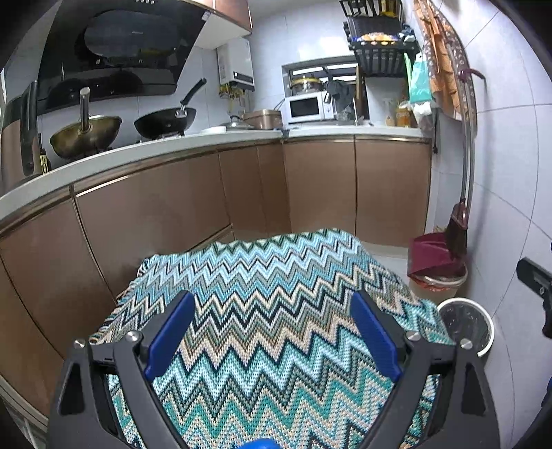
Operator: distance from the surface at 376,354 to the surface at 243,155? In inches, please. Reply in plain English.
Robot: Taking depth into account, the surface at 376,354 and the surface at 243,155 are 37.4 inches apart.
Operator: From where the camera stands, is the surface at 153,72 or the surface at 376,354 closer? Reply in plain English.
Robot: Comparing how far the surface at 153,72 and the surface at 376,354 are from the camera, the nearer is the surface at 376,354.
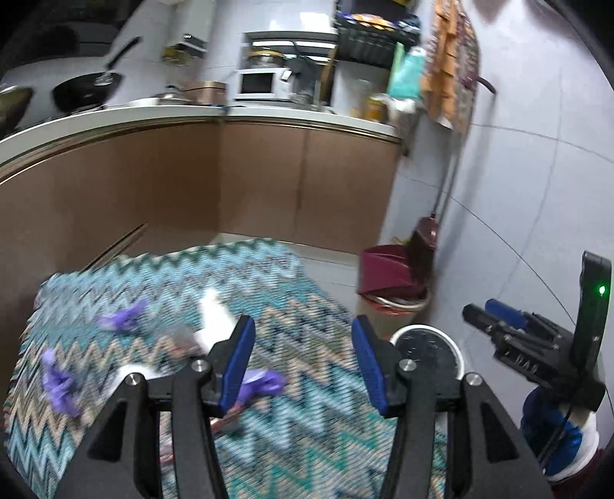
Operator: distance from the surface at 164,294 to the surface at 441,99? In inches, please. Reply in plain English.
Robot: Taking depth into account, the surface at 164,294 and the surface at 441,99 are 40.9 inches apart.
Operator: From where the camera stands, is the surface at 477,268 or the surface at 165,313 closer? Reply in plain English.
Robot: Comparing how far the surface at 477,268 and the surface at 165,313 are from the camera, the nearer is the surface at 165,313.
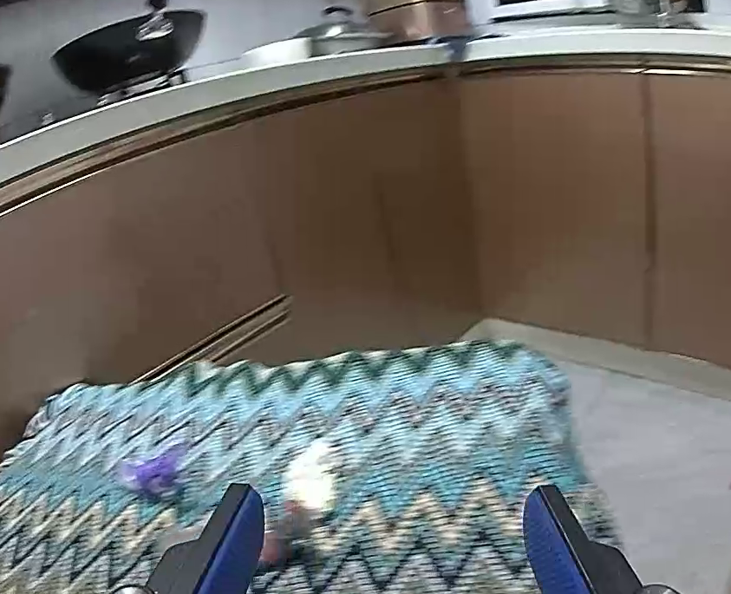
Operator: distance from the surface at 438,146 to the surface at 20,133? In inches, please. Reply in plain English.
Robot: Taking depth into account, the surface at 438,146 and the surface at 20,133 are 37.5 inches apart.
Operator: From where the camera stands, is the surface at 514,220 or the surface at 153,301 closer? Reply in plain English.
Robot: Comparing how far the surface at 514,220 and the surface at 153,301 are from the camera, the nearer is the surface at 153,301.
